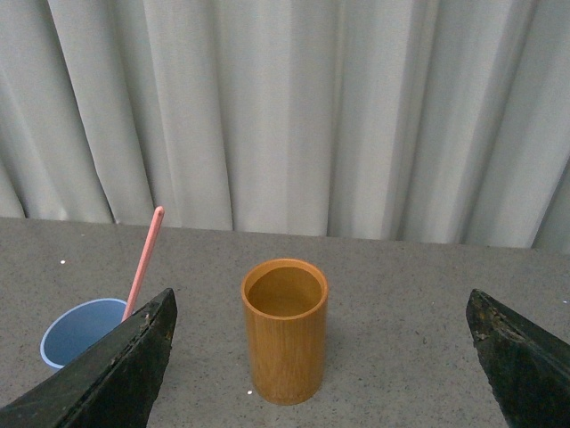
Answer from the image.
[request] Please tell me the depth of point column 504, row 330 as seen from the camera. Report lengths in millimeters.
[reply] Approximately 84 mm.
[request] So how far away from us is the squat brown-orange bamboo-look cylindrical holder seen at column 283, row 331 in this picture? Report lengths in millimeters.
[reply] 309 mm, roughly.
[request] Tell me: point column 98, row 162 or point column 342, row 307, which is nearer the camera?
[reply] Point column 342, row 307 is nearer the lens.
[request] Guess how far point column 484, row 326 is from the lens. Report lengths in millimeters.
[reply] The depth is 91 mm.
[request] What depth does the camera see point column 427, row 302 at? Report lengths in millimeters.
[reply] About 486 mm.
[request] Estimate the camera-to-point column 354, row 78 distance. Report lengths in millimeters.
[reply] It's roughly 511 mm from the lens.
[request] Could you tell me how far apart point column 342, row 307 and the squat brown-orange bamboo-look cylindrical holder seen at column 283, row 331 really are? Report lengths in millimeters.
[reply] I get 190 mm.
